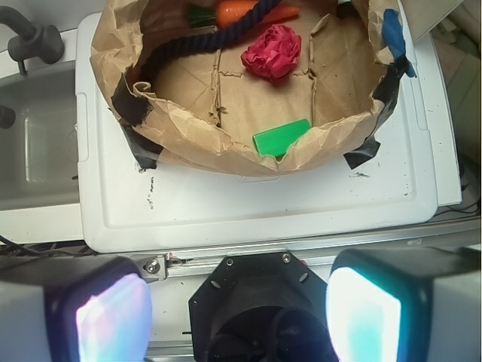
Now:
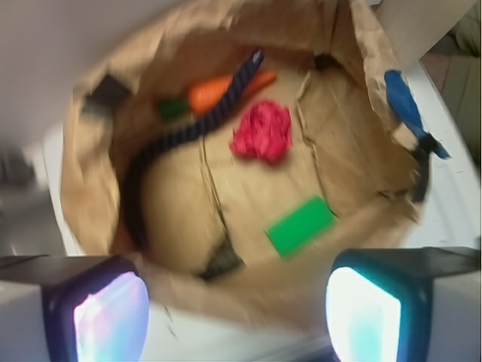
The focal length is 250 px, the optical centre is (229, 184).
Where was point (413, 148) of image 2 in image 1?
[388, 63]
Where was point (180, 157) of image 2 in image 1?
[196, 60]
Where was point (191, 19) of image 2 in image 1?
out of view
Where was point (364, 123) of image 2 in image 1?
[365, 73]
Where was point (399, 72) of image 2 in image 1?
[397, 13]
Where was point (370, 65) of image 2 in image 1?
[374, 1]
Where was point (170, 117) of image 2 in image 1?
[197, 22]
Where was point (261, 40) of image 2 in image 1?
out of view
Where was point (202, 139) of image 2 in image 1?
[220, 49]
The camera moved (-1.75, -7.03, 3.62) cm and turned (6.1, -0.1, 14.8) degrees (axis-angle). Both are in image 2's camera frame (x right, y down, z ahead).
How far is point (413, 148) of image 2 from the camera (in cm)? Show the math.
Match in image 1: (388, 63)
Lens distortion: too large to triangulate
Estimated depth: about 13.6 cm
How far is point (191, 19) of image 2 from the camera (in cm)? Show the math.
Match in image 1: out of view, so can't triangulate
Estimated depth: about 17.0 cm
